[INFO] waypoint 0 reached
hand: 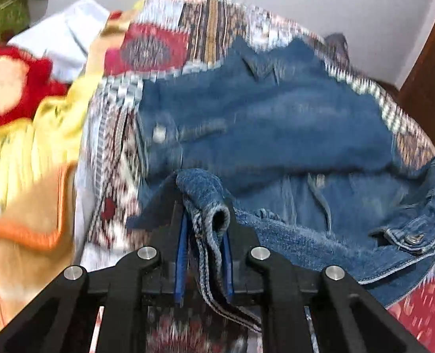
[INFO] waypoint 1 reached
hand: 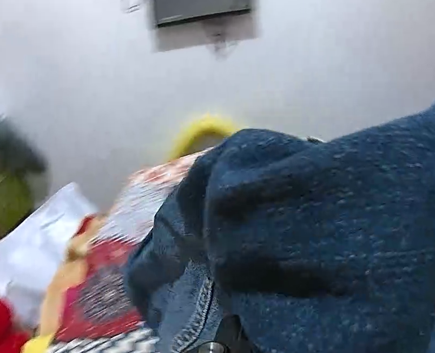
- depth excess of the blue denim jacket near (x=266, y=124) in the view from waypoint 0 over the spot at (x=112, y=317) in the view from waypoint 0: 29 cm
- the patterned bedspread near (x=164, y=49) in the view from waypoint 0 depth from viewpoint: 49 cm
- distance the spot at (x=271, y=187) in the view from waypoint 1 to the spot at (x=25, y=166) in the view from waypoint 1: 171 cm
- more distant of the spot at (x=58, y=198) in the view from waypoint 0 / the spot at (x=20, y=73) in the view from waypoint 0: The spot at (x=20, y=73) in the view from waypoint 0
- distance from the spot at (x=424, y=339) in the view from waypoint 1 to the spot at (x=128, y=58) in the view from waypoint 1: 146 cm
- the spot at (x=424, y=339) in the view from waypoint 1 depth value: 6 cm
